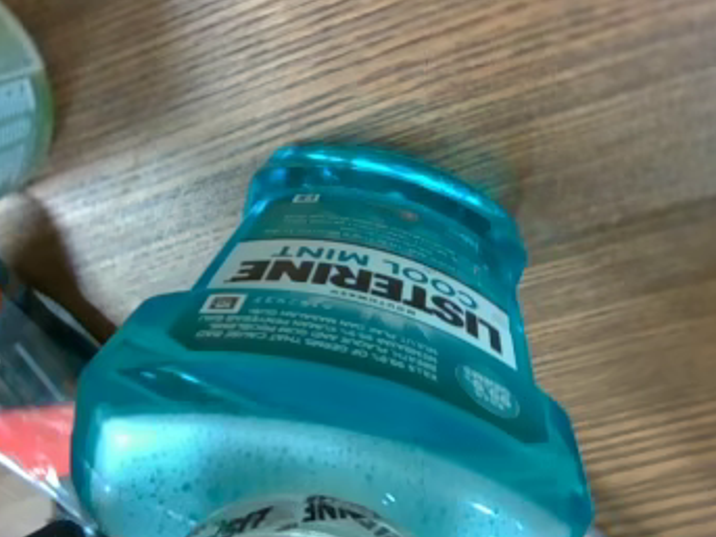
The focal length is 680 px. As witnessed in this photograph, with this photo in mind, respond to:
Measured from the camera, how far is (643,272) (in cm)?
20.9

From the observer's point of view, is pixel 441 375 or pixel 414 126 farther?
pixel 414 126

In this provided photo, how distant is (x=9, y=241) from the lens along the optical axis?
0.755ft

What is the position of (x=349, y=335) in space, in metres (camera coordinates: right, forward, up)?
(-0.001, 0.107, -0.011)

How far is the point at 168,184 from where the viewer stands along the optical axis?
216mm

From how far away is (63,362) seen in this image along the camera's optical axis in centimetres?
22.6

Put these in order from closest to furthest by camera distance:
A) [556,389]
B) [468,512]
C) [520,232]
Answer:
[468,512], [520,232], [556,389]

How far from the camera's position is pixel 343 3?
18.9cm

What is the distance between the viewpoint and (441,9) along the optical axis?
18.7 cm

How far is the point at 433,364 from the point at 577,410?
14.6cm

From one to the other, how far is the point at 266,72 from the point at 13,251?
10.5cm

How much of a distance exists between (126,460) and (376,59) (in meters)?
0.136

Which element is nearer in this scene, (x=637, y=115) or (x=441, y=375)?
(x=441, y=375)

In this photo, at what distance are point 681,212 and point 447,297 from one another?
0.111m

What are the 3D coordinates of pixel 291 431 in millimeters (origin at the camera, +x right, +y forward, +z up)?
(-9, 91, -22)

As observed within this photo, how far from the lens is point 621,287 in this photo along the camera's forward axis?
0.694ft

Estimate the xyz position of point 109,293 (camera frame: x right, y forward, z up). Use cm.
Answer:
(-8.2, 23.4, -0.9)

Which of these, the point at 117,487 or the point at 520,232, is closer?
the point at 117,487

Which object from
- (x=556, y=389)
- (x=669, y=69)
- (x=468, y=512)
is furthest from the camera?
(x=556, y=389)

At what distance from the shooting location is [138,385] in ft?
0.317

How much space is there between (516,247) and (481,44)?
0.057 meters

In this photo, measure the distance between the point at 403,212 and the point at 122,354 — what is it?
0.269 feet

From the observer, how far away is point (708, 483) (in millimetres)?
238
